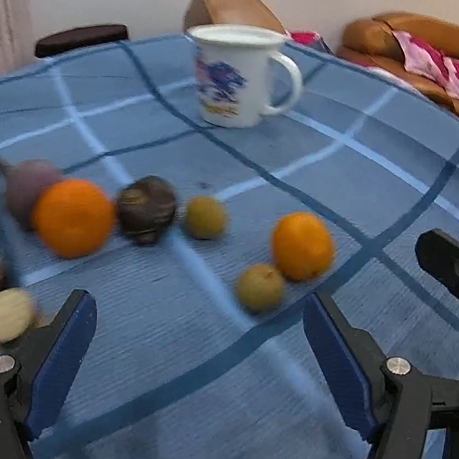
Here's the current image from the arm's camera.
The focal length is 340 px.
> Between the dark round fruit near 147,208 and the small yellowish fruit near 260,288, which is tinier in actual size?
small yellowish fruit
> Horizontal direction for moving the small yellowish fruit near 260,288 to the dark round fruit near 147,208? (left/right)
left
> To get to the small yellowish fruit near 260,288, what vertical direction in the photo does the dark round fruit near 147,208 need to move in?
down
